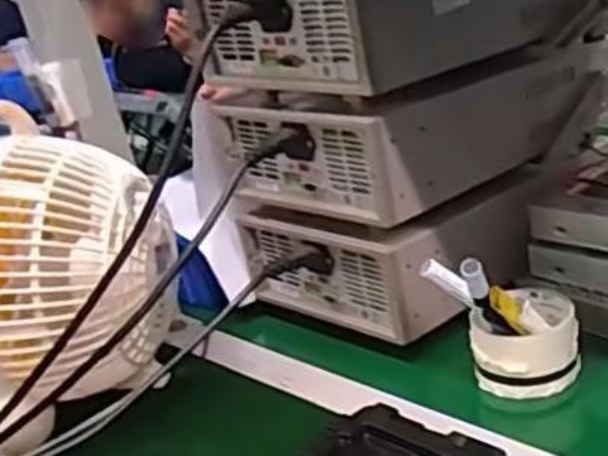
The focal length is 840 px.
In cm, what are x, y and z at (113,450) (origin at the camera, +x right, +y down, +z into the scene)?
(-14.1, 17.1, 67.9)

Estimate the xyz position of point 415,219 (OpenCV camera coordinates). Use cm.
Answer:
(9.8, -0.8, 73.9)

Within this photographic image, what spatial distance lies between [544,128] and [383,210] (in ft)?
0.703

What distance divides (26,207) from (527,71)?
43.8cm

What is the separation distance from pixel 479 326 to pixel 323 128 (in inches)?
8.40

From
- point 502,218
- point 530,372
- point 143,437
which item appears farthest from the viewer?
point 502,218

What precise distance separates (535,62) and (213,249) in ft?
1.200

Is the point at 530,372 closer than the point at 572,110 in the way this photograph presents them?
Yes

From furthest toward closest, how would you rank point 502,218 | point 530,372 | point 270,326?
1. point 270,326
2. point 502,218
3. point 530,372

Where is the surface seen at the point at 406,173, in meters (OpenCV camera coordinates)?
(0.084, -0.045, 0.696)

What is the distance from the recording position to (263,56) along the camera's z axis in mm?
749

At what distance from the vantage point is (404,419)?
0.603m

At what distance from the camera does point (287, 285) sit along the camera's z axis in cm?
85.0

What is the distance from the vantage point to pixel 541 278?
75.3 centimetres

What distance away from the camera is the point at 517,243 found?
765 mm

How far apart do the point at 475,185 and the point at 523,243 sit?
73 mm

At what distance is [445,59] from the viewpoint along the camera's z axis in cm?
71.1

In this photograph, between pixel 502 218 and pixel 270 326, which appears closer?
pixel 502 218

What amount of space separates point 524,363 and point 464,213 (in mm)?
175

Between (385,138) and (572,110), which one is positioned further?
(572,110)

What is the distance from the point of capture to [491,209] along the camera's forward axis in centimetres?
76.1

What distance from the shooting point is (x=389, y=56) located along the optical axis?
2.169 ft

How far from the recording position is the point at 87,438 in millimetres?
702
